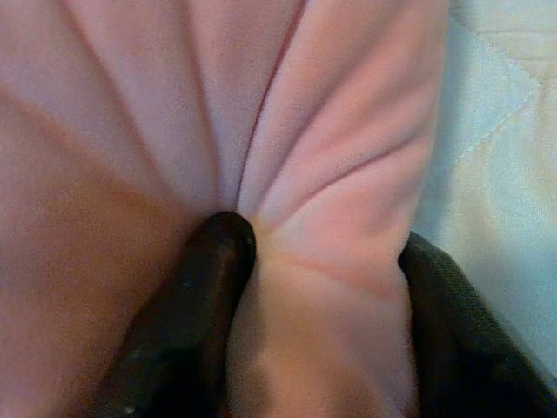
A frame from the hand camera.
<question>If I'm looking through this camera, how far away is the spot at pixel x=415, y=334?
a: 4 cm b: 34 cm c: 16 cm d: 8 cm</question>
<answer>d: 8 cm</answer>
<question>Find the depth of the spot at pixel x=412, y=378.
a: 11 cm b: 7 cm c: 15 cm</question>
<answer>b: 7 cm</answer>
<question>Estimate the camera's range to the spot at pixel x=129, y=170.
a: 4 cm b: 15 cm c: 7 cm d: 29 cm</question>
<answer>c: 7 cm</answer>
<question>the depth at the spot at pixel x=384, y=41?
a: 8 cm b: 2 cm c: 17 cm d: 4 cm</question>
<answer>a: 8 cm</answer>
<question>At what distance from the camera does the spot at pixel x=379, y=135 appear?
a: 8 cm b: 5 cm</question>
<answer>a: 8 cm</answer>
<question>Need depth of the spot at pixel x=235, y=33 from the camera.
a: 7 cm b: 12 cm c: 4 cm</question>
<answer>a: 7 cm</answer>
